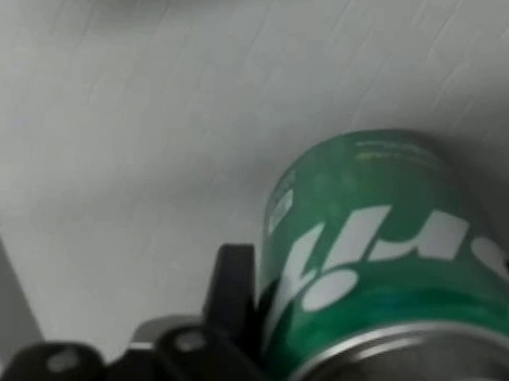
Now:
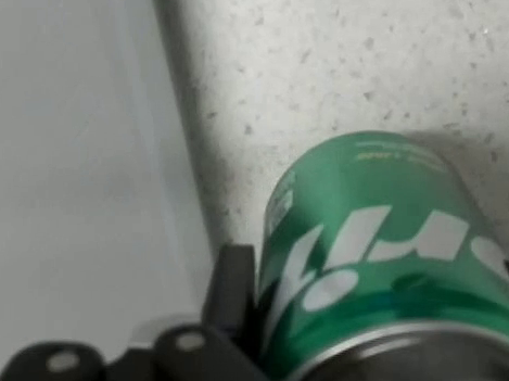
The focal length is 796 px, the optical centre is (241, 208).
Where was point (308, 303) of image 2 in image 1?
moved
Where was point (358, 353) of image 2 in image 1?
moved
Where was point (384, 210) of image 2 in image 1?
moved
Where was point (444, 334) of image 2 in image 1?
moved
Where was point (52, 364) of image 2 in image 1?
on the gripper
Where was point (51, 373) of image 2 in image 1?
on the gripper
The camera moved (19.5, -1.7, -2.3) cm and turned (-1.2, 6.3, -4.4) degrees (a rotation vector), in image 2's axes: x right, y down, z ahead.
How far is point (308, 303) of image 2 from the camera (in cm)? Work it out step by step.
In image 1: it moved, so can't triangulate
Depth ≈ 13.3 cm
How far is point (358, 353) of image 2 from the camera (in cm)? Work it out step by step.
In image 1: it moved, so can't triangulate
Depth ≈ 12.1 cm
